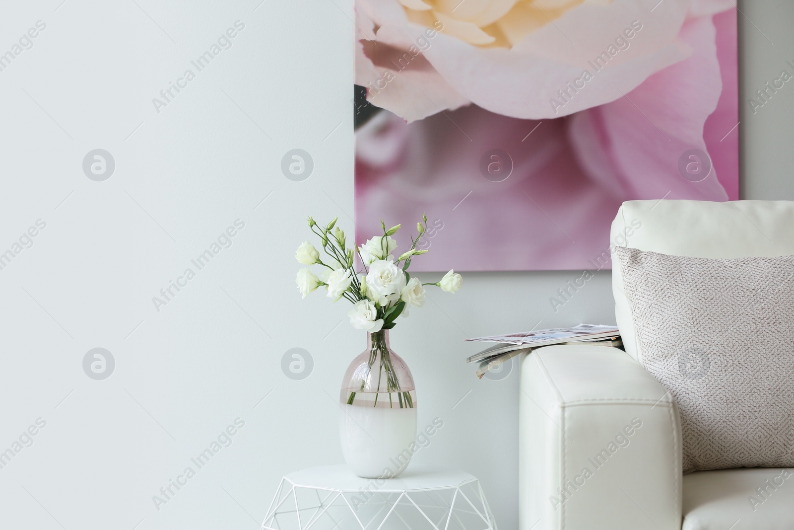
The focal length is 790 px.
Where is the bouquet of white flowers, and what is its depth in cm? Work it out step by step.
Location: (371, 303)
Edge pixels: (337, 218), (397, 406)
Size in the image = sqrt((397 - 337)**2 + (406 - 218)**2) = 197 px
Actual size ~ 37.3 cm
Depth = focal length * actual size / size in the image = 790 * 37.3 / 197 = 149.6 cm
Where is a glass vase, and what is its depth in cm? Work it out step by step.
Location: (377, 411)
Edge pixels: (377, 478), (379, 331)
Size in the image = sqrt((379 - 377)**2 + (478 - 331)**2) = 147 px
Actual size ~ 27.4 cm
Depth = focal length * actual size / size in the image = 790 * 27.4 / 147 = 147.3 cm
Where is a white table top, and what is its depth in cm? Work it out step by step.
Location: (383, 485)
Edge pixels: (284, 478), (476, 478)
Size in the image = 476 - 284 = 192 px
Actual size ~ 36.0 cm
Depth = focal length * actual size / size in the image = 790 * 36.0 / 192 = 148.1 cm
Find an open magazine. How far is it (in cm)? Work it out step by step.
Location: (541, 340)
Edge pixels: (466, 359), (619, 331)
Size in the image = sqrt((619 - 466)**2 + (359 - 331)**2) = 156 px
Actual size ~ 31.2 cm
Depth = focal length * actual size / size in the image = 790 * 31.2 / 156 = 158.0 cm
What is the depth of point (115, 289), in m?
1.743
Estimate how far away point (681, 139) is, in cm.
175.5
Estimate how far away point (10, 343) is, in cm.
173.0
